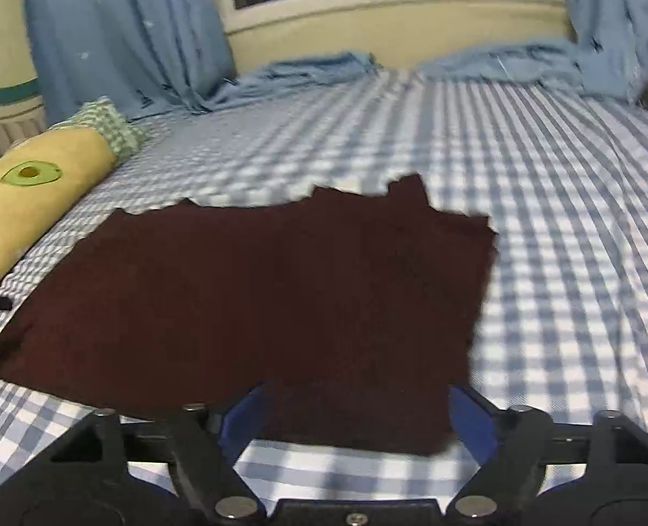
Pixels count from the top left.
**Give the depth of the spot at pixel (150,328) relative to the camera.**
37.3 cm

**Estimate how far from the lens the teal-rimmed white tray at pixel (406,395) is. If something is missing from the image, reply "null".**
null

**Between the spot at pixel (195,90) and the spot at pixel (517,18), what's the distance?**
102.2 cm

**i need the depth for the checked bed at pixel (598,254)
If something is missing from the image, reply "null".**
33.2 cm

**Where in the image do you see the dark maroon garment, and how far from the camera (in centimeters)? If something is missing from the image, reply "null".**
(255,292), 38.7 cm

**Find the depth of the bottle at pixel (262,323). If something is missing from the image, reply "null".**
null

